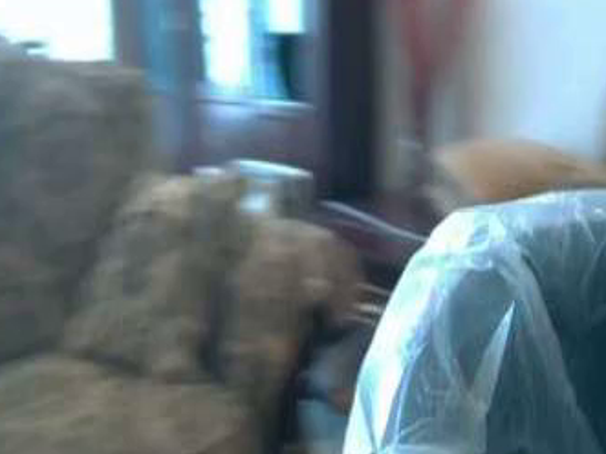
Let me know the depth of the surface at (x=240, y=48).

That's 2952 millimeters.

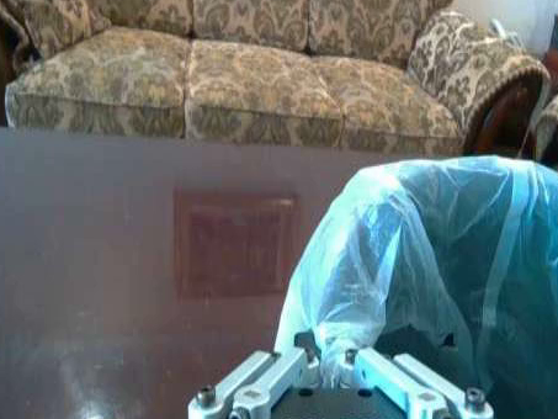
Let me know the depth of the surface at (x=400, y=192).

That's 251 millimeters.

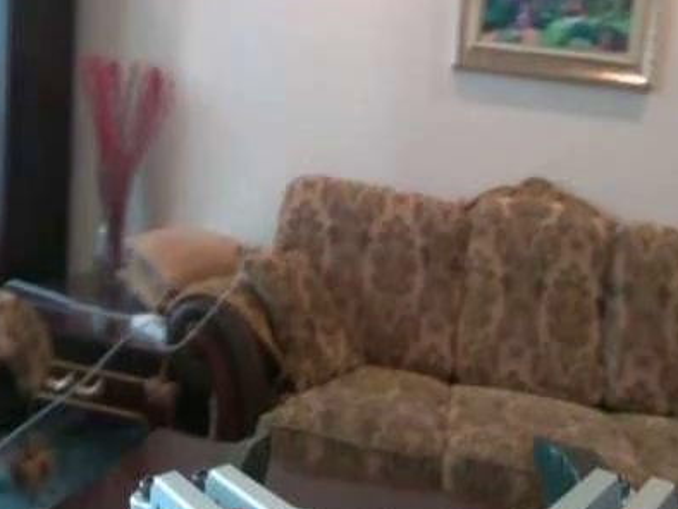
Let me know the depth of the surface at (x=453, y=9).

That's 2324 millimeters.

